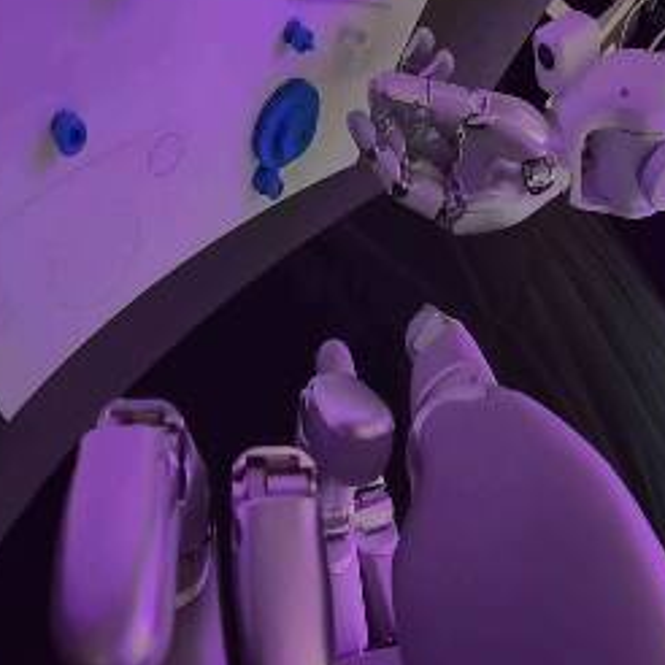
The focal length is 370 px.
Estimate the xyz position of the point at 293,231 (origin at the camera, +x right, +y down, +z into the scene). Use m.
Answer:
(-0.048, -0.097, 0.440)

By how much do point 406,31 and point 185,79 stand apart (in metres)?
0.227

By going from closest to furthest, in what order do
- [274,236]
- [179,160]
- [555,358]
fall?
[179,160] < [274,236] < [555,358]

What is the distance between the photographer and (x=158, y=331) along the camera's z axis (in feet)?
1.067

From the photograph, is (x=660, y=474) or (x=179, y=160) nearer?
(x=179, y=160)

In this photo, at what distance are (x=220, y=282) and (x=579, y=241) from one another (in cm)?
186.7

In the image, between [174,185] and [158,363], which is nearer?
[174,185]

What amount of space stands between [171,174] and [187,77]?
53mm

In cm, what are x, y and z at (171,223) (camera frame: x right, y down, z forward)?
(-11.5, -6.5, 25.3)

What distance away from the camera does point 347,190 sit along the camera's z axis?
1.593 feet

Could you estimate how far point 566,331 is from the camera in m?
1.153

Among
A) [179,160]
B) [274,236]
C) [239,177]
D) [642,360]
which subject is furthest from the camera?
[642,360]

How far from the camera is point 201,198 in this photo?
10.44 inches

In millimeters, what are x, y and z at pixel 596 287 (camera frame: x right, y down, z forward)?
(1258, -235, 1470)

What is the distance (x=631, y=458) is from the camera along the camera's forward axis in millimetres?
1049

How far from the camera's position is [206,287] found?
0.359 meters

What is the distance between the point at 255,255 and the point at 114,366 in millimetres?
173

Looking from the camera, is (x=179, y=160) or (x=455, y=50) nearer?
(x=179, y=160)

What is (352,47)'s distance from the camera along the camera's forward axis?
282 mm

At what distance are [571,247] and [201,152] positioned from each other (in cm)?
177.1

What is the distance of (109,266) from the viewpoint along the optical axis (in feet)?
0.726

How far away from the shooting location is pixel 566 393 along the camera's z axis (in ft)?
3.287
